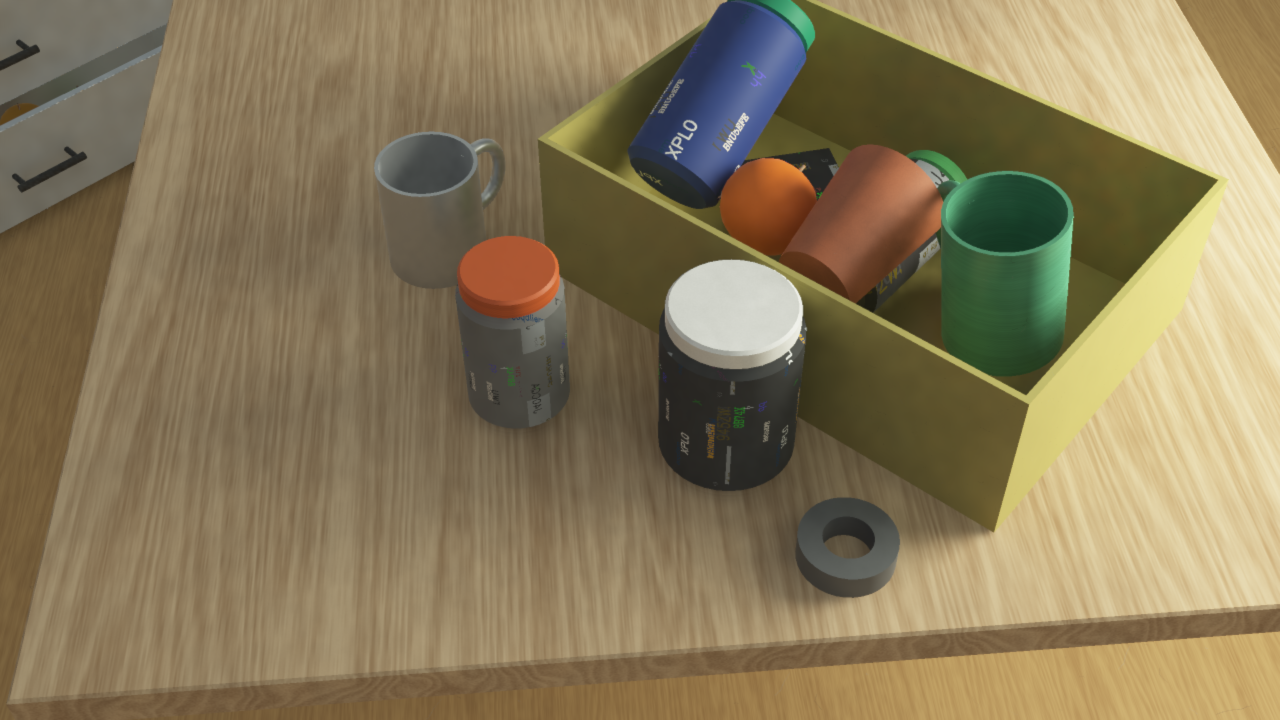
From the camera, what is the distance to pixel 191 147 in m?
1.204

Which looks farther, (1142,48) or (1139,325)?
(1142,48)

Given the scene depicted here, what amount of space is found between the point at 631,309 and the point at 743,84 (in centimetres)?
17.5

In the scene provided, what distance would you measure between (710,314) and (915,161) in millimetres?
271

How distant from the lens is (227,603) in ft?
2.950

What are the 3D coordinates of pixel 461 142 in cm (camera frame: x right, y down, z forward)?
(-12.8, -15.6, 106.7)

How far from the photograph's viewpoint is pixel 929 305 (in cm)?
107.0

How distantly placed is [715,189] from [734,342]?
0.630 feet

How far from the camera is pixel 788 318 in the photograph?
34.76 inches

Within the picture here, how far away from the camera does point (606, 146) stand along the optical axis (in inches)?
42.49

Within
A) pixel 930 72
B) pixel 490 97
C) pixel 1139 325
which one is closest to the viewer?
pixel 1139 325

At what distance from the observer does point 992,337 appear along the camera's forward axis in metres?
0.932

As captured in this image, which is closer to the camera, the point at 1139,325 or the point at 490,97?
the point at 1139,325

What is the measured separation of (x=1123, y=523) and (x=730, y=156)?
35.5 cm

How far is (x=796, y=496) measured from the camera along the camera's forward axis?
37.54 inches

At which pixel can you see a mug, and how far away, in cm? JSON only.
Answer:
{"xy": [998, 289], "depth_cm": 90.1}

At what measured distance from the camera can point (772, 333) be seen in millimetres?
874

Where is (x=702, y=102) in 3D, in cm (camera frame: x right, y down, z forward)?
(4.3, -17.6, 102.0)
